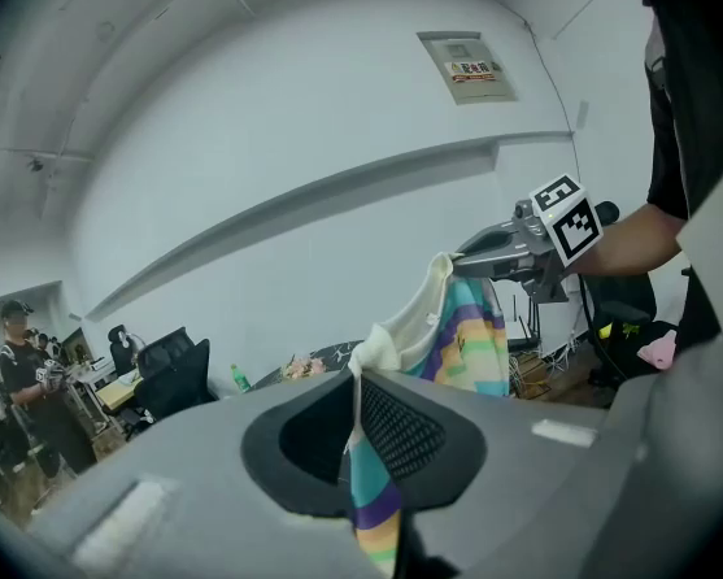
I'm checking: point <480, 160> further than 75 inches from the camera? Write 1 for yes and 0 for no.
0

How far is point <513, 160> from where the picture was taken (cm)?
79.1

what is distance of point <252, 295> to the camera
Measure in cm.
115.3

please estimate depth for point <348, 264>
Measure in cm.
107.1

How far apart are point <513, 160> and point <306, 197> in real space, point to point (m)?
1.172

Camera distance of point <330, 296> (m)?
1.123

